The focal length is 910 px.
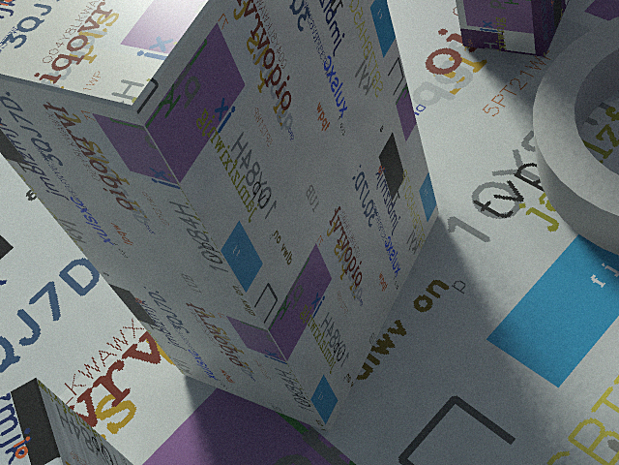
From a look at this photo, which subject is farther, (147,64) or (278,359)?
(278,359)

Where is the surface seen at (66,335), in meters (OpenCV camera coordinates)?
(-0.098, 0.042, 0.368)

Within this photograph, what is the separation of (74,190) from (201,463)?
127 mm

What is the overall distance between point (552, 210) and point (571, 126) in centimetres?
3.2

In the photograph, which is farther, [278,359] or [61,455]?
[278,359]

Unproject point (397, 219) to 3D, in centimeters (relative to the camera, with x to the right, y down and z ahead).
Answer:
(3.1, -0.5, 31.9)

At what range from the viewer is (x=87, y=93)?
0.189 metres

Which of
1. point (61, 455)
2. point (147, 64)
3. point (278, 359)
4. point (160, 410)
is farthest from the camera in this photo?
point (160, 410)

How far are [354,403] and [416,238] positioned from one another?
0.216 ft

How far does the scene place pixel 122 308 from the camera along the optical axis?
0.369 meters

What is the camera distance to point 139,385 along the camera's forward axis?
346 millimetres

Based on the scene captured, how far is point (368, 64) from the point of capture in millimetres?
270

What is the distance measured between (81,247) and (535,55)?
0.708ft

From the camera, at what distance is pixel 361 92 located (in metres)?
0.270

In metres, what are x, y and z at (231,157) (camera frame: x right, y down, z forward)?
(-0.019, -0.018, 0.218)

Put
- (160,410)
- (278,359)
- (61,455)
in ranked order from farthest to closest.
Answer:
1. (160,410)
2. (278,359)
3. (61,455)

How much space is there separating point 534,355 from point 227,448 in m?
0.112

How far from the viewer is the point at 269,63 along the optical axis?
223mm

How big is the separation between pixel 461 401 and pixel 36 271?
193mm

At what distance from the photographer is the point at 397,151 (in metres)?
0.304

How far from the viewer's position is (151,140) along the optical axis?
0.627 ft

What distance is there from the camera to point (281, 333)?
0.264 metres

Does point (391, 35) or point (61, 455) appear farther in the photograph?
point (391, 35)
